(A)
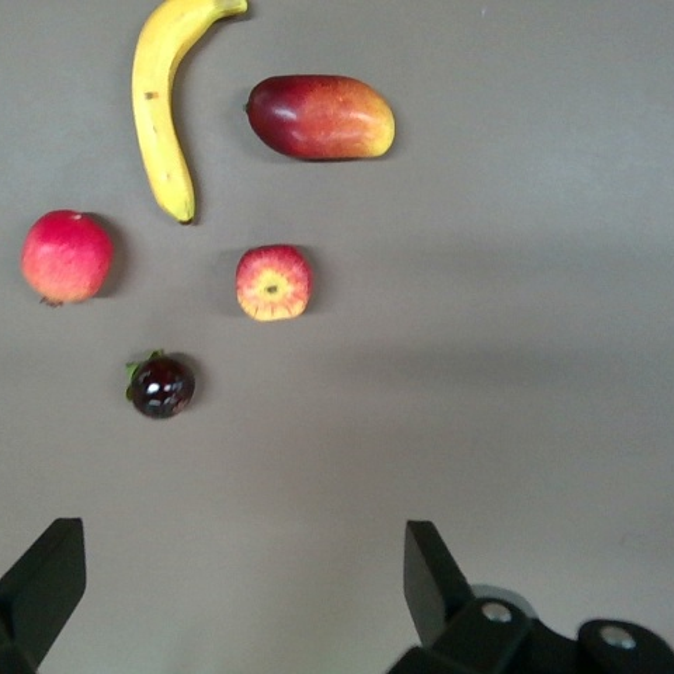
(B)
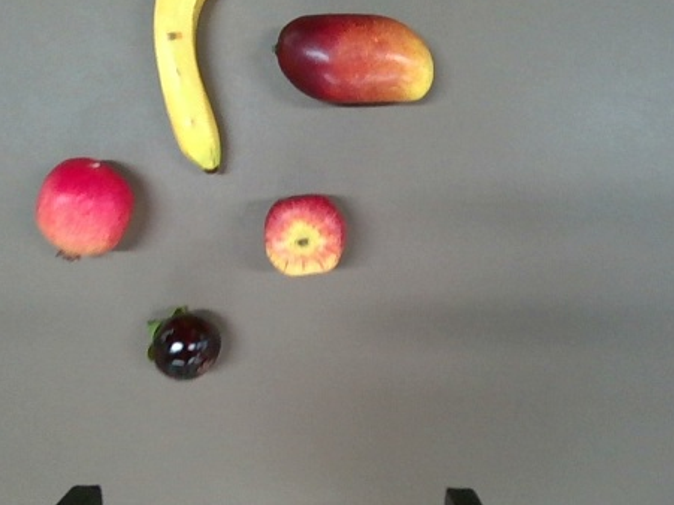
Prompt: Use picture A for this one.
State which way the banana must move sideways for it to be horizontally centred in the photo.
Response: Right

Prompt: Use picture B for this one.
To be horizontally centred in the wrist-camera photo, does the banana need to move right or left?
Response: Right

